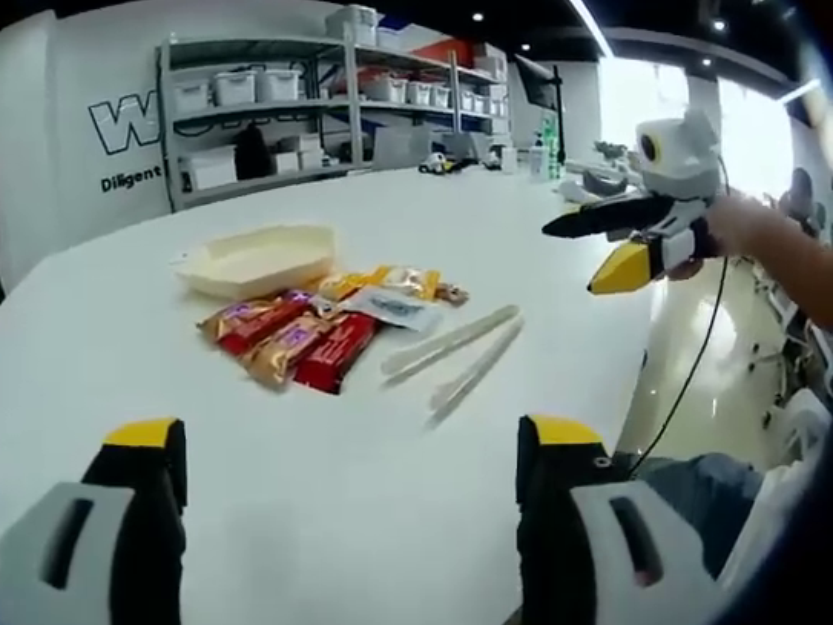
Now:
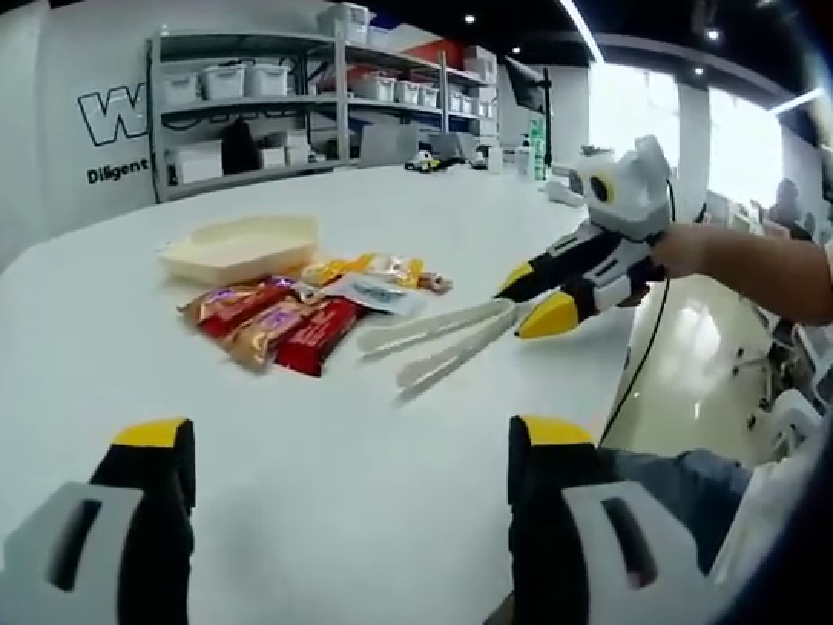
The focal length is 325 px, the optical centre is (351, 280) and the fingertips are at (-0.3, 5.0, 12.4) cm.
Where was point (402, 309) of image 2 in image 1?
[420, 324]
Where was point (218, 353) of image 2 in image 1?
[237, 371]
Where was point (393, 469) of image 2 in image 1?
[410, 486]
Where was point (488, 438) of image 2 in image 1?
[502, 450]
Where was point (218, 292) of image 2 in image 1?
[236, 308]
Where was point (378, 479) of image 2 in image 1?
[395, 497]
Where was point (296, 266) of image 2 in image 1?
[314, 279]
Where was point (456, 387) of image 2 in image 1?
[473, 401]
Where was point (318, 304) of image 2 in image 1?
[335, 319]
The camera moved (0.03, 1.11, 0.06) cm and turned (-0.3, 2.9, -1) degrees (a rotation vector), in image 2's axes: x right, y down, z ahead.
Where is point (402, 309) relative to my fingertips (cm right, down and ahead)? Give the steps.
Same point in image 1: (420, 324)
Lens distortion: small
With the camera's turn undone = (420, 324) rotated by (0.3, -2.9, 1) degrees = (402, 323)
Disparity in y = 323 - 309 = 14 px
Pixels from centre = 323 - 280 = 43 px
Depth = (focal length * move down - pixels from centre * move ahead) / disparity = (325 * 1.11 - 43 * 0.06) / 14 = (360.75 - 2.58) / 14 = 358.17 / 14 = 25.6 cm
Right of the camera = (x - centre x) * depth / focal length = (402 - 351) * 25.6 / 325 = 4.0 cm
Down from the camera = (y - centre y) * depth / focal length = (309 - 280) * 25.6 / 325 = 2.3 cm
From the fingertips = (right, down, depth) - fingertips = (4.0, 2.3, 25.6) - (-0.3, 5.0, 12.4) = (4.3, -2.7, 13.2) cm
Between the fingers? no
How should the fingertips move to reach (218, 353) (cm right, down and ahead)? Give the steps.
Same point in image 1: (237, 371)
Lens distortion: small
With the camera's turn undone = (237, 371) rotated by (0.3, -2.9, 1) degrees = (217, 369)
Disparity in y = 369 - 353 = 16 px
Pixels from centre = 369 - 280 = 89 px
Depth = (focal length * move down - pixels from centre * move ahead) / disparity = (325 * 1.11 - 89 * 0.06) / 16 = (360.75 - 5.34) / 16 = 355.41 / 16 = 22.2 cm
Right of the camera ≈ -9.8 cm
Down from the camera ≈ 5.5 cm
From the fingertips = (right, down, depth) - fingertips = (-9.8, 5.5, 22.2) - (-0.3, 5.0, 12.4) = (-9.5, 0.5, 9.8) cm
Between the fingers? no
